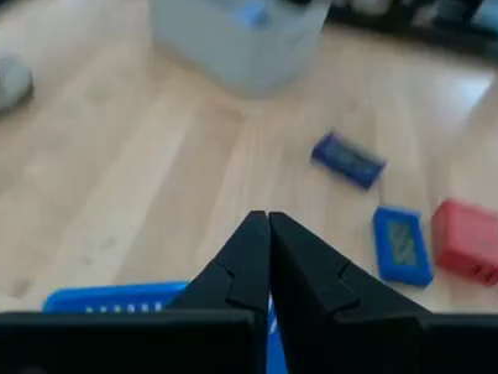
Does the blue rectangle near 404,264 measure narrower than 90mm? -> yes
From the blue rectangle near 404,264, in which camera directions and by how much does the red block near 470,252 lie? Left/right, up/down, forward/back please. Measure in mm. Use signs: + is right and down and forward. -> 49, -9, 0
